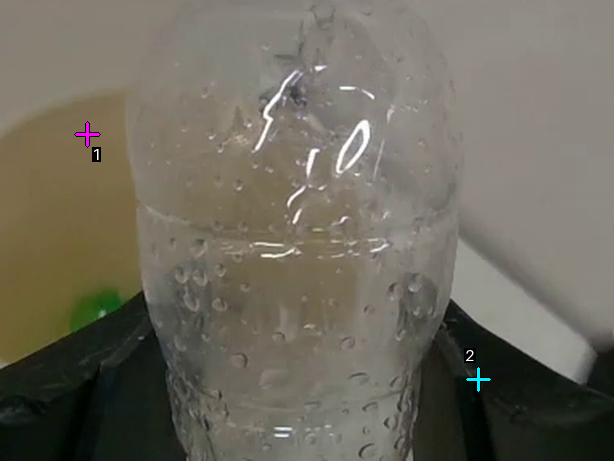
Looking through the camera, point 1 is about 417 millimetres away.
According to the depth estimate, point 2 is 82 millimetres from the camera.
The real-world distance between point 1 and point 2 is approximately 383 millimetres.
